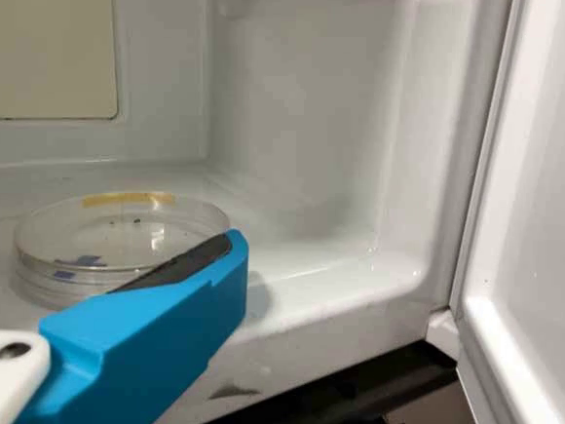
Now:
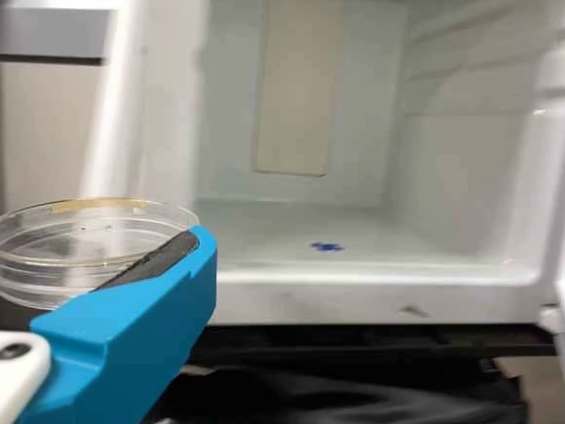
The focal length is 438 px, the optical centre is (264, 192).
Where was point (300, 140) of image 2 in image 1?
[67, 65]
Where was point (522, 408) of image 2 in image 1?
out of view
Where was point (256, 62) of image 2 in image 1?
out of view
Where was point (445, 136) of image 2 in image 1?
[280, 50]
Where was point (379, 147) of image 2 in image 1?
[195, 72]
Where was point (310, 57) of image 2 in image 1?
out of view
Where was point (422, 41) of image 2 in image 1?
out of view
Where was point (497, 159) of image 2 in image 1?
[355, 81]
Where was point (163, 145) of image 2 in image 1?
out of view
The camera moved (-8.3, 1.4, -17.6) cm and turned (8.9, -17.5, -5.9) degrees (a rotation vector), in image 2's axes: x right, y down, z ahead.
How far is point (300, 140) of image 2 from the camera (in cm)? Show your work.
In image 1: (67, 65)
Lens distortion: small
With the camera's turn undone = (67, 65) rotated by (-8.9, 17.5, 5.9) degrees = (225, 132)
Disparity in x = 225 - 300 = -75 px
Pixels from centre = 225 - 264 = -39 px
Depth = (focal length * move right - pixels from centre * move ahead) / disparity = (438 * (-8.3) - (-39) * (-17.6)) / (-75) = (-3635.4 - 686.4) / (-75) = -4321.8 / (-75) = 57.6 cm
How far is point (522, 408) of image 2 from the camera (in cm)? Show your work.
In image 1: out of view, so can't triangulate
Depth ~ 30.8 cm
